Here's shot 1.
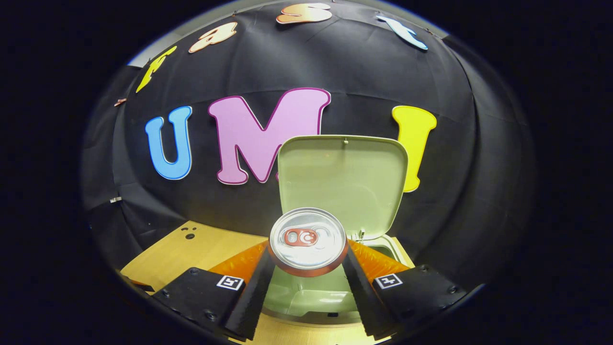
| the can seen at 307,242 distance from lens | 97 mm |
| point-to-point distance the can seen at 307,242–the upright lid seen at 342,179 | 139 mm |
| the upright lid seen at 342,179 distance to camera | 219 mm |
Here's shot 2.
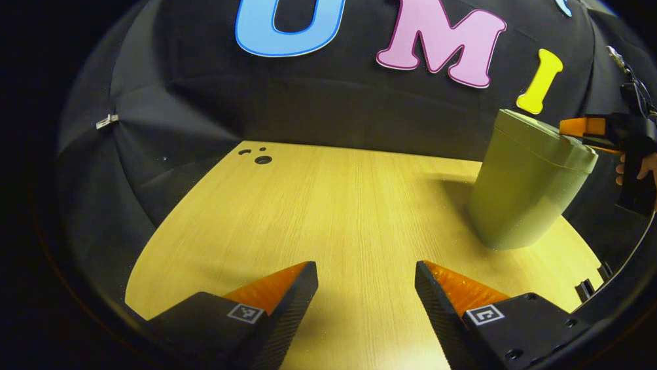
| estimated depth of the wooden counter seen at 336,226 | 404 mm |
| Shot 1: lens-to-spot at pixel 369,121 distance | 348 mm |
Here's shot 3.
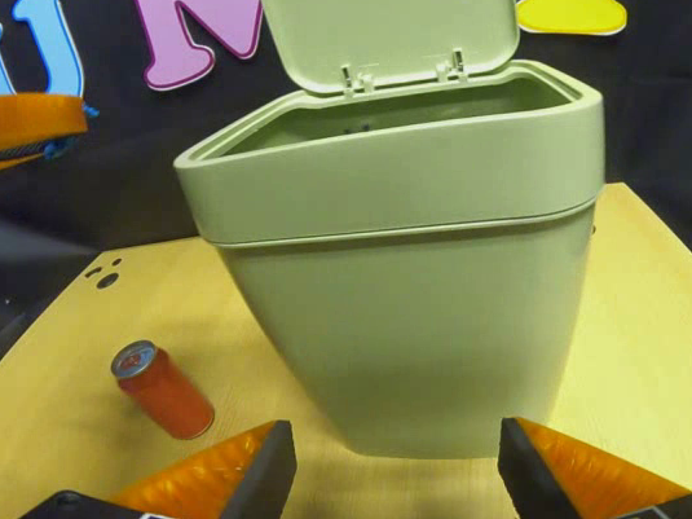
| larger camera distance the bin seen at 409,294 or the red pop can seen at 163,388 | The red pop can |
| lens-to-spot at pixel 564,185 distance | 137 mm |
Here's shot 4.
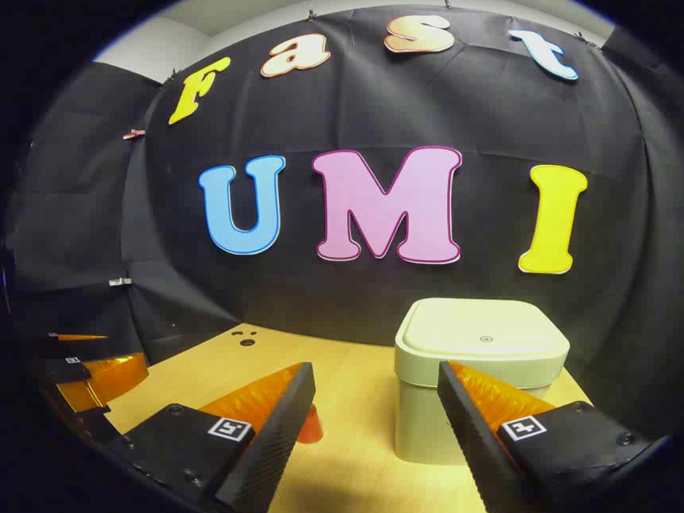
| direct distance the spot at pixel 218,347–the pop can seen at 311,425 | 543 mm |
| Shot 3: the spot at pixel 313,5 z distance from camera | 271 mm |
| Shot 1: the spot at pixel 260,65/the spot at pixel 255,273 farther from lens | The spot at pixel 260,65 |
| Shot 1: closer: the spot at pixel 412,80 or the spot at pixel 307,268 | The spot at pixel 307,268 |
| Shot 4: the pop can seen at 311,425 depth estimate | 343 mm |
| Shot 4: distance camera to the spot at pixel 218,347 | 741 mm |
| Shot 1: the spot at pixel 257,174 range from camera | 438 mm |
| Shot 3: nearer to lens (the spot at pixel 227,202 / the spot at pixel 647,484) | The spot at pixel 647,484 |
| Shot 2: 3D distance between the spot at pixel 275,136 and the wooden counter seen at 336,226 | 447 mm |
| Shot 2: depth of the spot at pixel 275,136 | 691 mm |
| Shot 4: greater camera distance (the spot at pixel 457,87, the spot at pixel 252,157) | The spot at pixel 252,157 |
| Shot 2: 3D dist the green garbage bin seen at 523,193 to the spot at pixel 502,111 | 193 mm |
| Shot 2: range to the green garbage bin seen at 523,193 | 236 mm |
